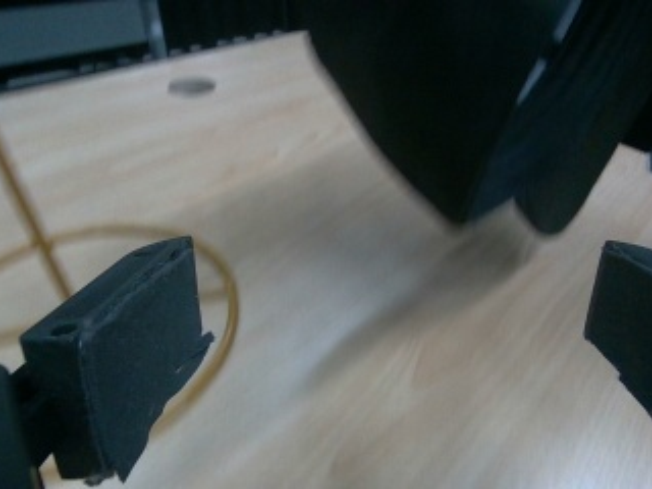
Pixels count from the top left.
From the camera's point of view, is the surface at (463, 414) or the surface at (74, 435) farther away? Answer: surface at (463, 414)
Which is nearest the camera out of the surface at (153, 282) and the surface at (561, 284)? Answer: surface at (153, 282)
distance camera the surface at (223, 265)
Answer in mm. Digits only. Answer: 272
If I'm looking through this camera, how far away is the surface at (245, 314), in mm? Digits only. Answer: 248
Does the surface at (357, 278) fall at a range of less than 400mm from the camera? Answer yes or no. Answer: Yes.
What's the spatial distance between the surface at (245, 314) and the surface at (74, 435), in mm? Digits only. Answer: 184
